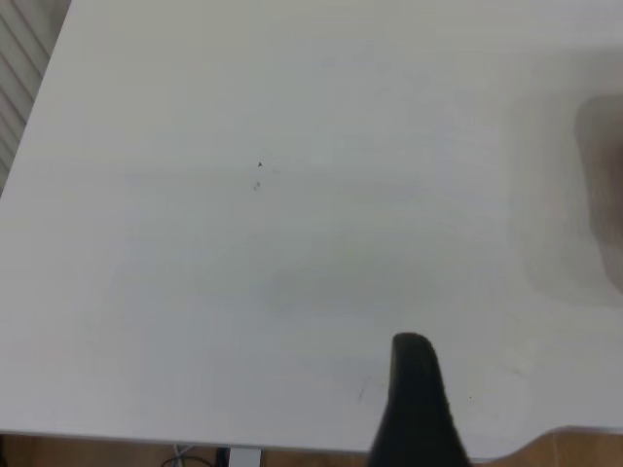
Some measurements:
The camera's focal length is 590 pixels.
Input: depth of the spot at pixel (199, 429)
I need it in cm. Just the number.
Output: 41.2
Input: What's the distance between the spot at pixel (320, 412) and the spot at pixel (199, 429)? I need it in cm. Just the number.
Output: 8.4
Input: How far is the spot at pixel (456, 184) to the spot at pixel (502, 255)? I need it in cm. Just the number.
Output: 7.3
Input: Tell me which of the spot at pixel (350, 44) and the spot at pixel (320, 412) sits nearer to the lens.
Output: spot at pixel (320, 412)
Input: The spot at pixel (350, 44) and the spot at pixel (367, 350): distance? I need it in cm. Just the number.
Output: 30.2
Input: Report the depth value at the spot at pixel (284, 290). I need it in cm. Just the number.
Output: 45.8
